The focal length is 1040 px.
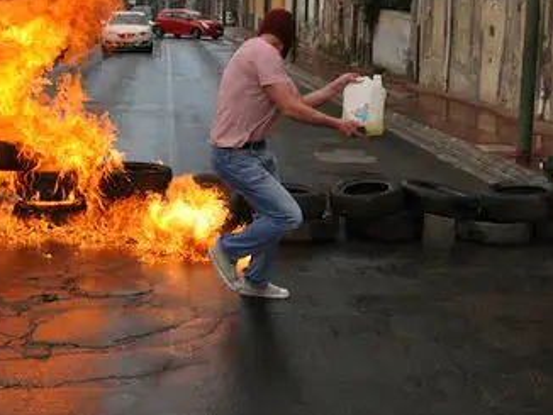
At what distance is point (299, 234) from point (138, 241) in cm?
143

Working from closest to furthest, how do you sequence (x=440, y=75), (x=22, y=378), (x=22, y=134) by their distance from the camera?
(x=22, y=378), (x=22, y=134), (x=440, y=75)

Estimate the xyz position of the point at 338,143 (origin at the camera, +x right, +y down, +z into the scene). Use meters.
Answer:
(1.01, -1.05, 16.92)

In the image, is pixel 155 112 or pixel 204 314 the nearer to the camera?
pixel 204 314

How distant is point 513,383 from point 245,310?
6.74 ft

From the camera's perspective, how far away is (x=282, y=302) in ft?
24.6

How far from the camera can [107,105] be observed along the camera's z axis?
69.9 feet

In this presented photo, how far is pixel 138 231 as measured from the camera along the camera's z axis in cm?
934

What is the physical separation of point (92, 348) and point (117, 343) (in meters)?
0.18

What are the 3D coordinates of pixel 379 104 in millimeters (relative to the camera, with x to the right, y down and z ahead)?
(1381, -1392, 13956)

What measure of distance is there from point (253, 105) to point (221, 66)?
92.7 ft

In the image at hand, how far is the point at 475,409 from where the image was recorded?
549 cm

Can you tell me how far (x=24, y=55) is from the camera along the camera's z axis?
33.8ft

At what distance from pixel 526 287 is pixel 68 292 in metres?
3.45

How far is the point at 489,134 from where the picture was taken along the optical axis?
17.6m

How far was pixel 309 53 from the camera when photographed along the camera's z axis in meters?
46.6

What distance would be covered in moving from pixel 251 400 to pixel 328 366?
0.72 metres

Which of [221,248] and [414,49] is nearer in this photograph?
[221,248]

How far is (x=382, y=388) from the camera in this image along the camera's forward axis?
576 centimetres

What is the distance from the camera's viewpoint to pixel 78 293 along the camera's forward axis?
7517 millimetres

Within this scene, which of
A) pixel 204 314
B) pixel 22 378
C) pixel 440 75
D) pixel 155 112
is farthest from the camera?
pixel 440 75

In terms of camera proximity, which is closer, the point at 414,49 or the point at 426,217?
the point at 426,217

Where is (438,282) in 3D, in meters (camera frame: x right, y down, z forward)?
(1.26, 0.58, 8.17)
